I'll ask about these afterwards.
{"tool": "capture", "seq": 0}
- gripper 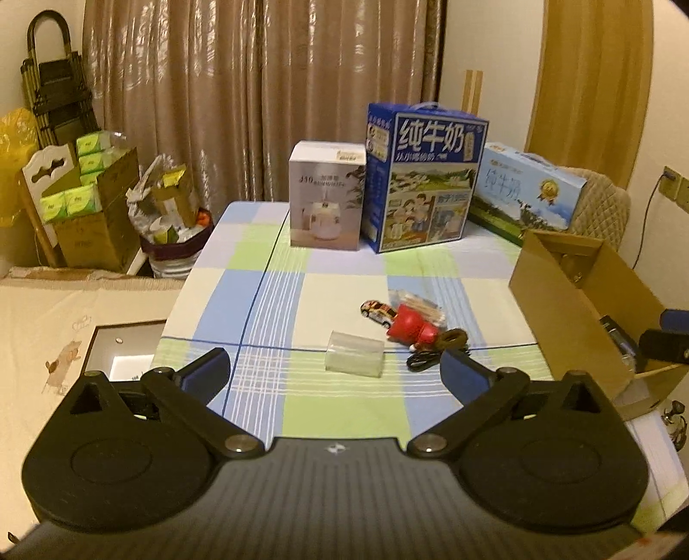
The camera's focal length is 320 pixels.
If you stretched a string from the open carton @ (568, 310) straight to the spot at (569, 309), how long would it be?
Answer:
6 mm
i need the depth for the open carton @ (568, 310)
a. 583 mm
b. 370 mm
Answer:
b
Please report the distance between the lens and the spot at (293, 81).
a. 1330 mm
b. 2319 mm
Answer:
a
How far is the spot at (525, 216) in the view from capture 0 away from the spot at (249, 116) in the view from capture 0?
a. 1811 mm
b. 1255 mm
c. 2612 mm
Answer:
b
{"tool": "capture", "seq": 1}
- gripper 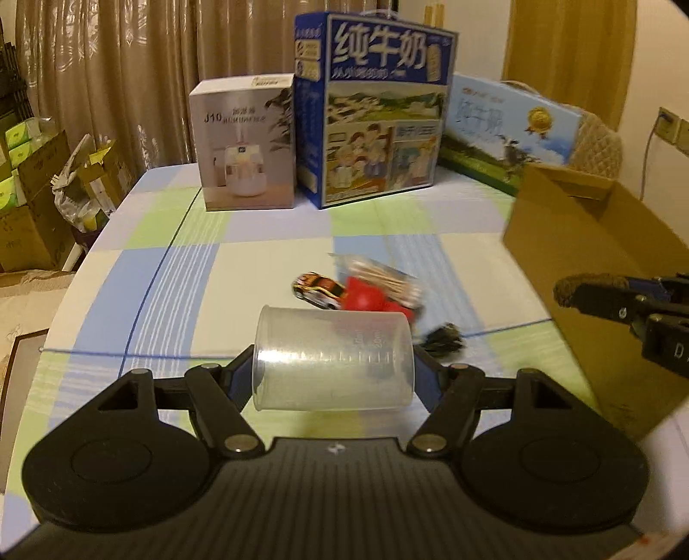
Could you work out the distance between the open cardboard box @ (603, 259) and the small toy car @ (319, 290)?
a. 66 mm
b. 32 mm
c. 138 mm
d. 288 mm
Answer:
d
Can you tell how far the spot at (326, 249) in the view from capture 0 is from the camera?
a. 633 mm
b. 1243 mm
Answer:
a
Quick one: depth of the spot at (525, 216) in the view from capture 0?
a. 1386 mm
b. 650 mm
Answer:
b
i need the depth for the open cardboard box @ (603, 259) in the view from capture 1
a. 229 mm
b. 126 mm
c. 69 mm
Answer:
a
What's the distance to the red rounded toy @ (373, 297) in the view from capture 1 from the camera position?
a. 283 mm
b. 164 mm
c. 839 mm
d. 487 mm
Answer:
a
